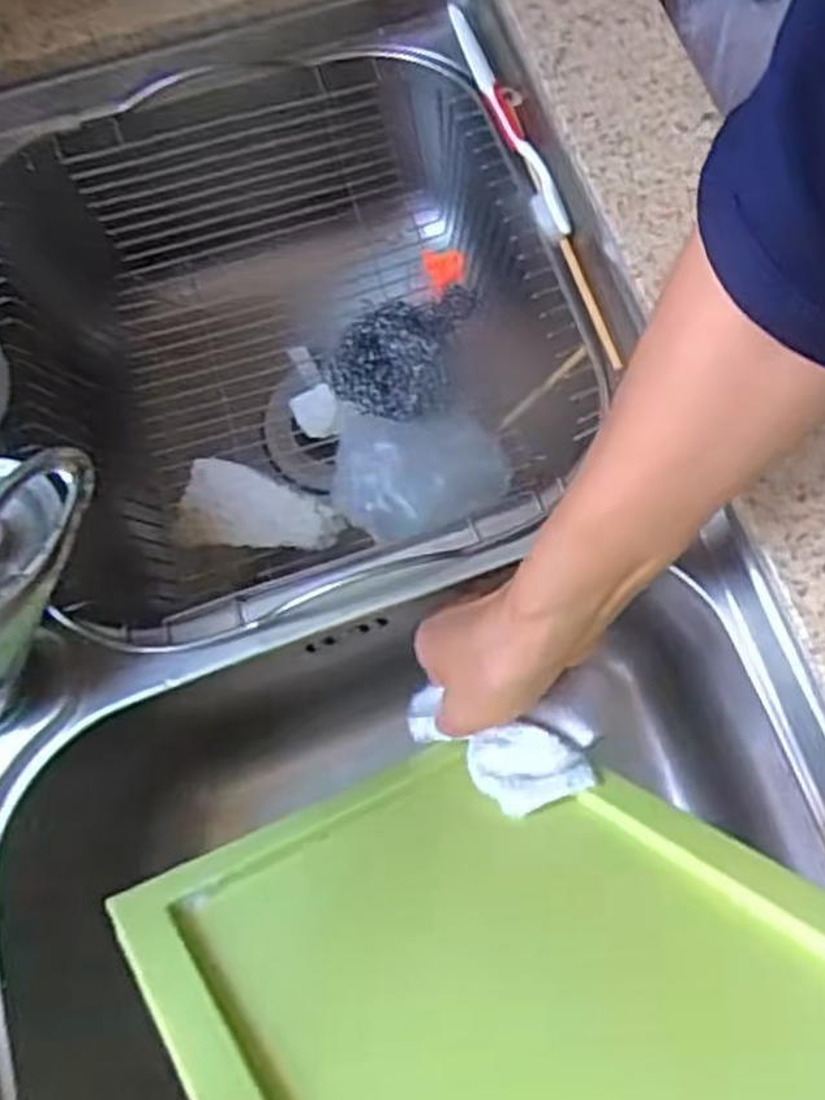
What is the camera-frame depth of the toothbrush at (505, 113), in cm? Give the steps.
Edge pixels: (453, 4), (562, 240)
Real size parallel to the image plane ≈ 15.9 cm
Size in pixels = √((562 − 453)² + (240 − 4)²) = 260 px
Focal length ≈ 930 px
Depth = focal length × real size ÷ size in pixels = 930 × 15.9 ÷ 260 = 56.9 cm
